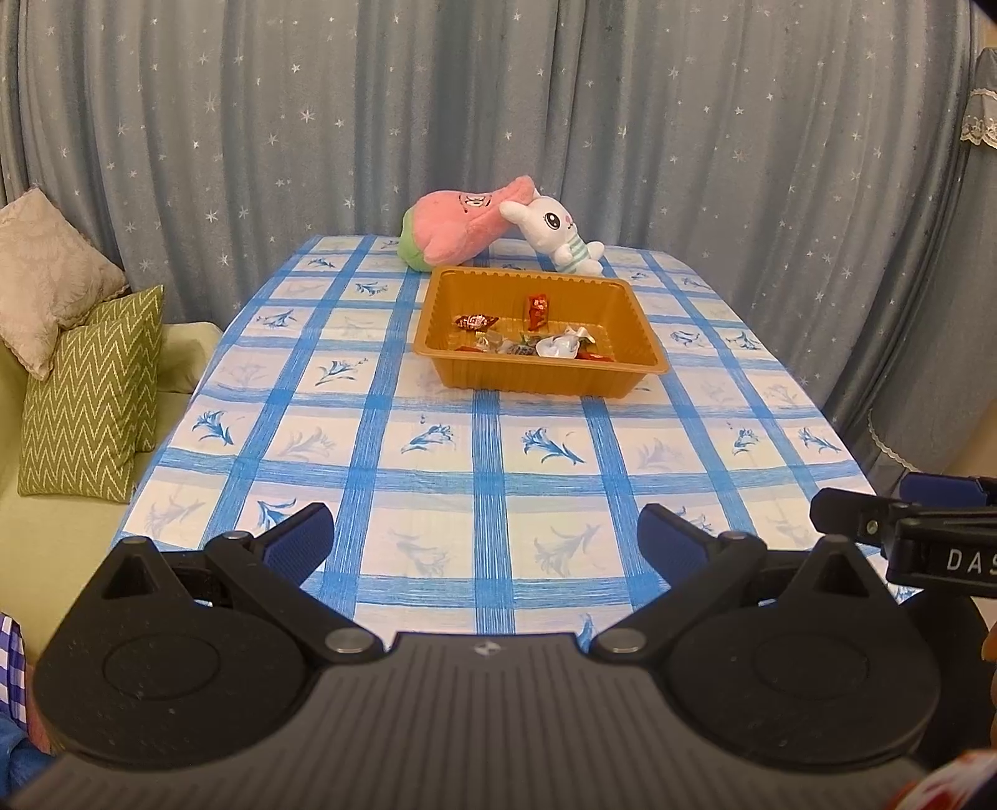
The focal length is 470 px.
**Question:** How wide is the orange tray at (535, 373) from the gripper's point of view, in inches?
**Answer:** ~10.9 in

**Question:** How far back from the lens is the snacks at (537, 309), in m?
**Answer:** ~0.610 m

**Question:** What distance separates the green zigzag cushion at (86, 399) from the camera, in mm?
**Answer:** ~669 mm

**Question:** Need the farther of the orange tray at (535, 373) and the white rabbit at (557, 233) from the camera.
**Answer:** The white rabbit

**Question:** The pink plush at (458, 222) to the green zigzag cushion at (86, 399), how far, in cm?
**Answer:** ~80.0 cm

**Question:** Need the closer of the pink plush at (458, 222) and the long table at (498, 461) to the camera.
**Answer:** The long table

